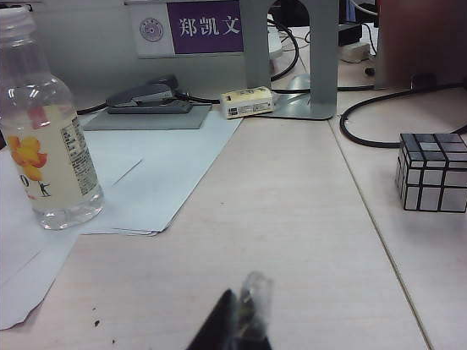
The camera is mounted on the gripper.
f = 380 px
Is it false or true that the bottle @ 36,117 lies on the side of the cube @ 435,163 opposite the left?
False

If the image were flipped left-to-right, on which side of the cube @ 435,163 would the bottle @ 36,117 be, left or right?
Right

